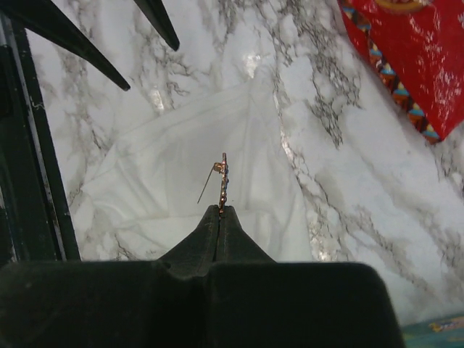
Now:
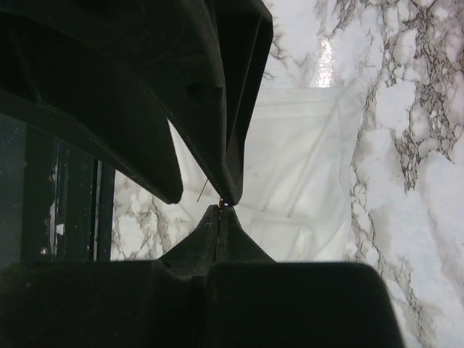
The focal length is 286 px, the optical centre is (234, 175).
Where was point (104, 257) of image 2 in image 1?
hidden
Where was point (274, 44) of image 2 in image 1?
[179, 64]
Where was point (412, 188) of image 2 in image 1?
[341, 143]
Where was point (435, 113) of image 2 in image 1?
[333, 74]
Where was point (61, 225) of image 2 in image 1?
hidden
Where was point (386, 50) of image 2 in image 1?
[274, 37]
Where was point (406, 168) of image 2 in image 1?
[329, 128]
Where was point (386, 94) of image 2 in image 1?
[289, 73]
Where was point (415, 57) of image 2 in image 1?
[299, 35]
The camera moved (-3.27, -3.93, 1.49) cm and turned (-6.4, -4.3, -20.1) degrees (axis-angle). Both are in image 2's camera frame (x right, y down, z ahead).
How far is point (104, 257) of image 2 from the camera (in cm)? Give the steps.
In image 1: hidden, so can't triangulate
Estimated depth ≈ 41.2 cm
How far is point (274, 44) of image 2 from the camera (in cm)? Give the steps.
In image 1: (179, 64)
Lens distortion: small
With the camera's turn undone = (179, 64) rotated by (6.4, 4.3, 20.1) degrees = (247, 18)
Parallax in x = 247 − 274 = -27 px
Pixels from centre = 247 − 234 = 13 px
Depth = (focal length × move right − pixels from centre × move ahead) ÷ parallax = (286 × (-3.27) − 13 × 1.49) ÷ (-27) = (-935.22 − 19.37) ÷ (-27) = -954.59 ÷ (-27) = 35.4 cm
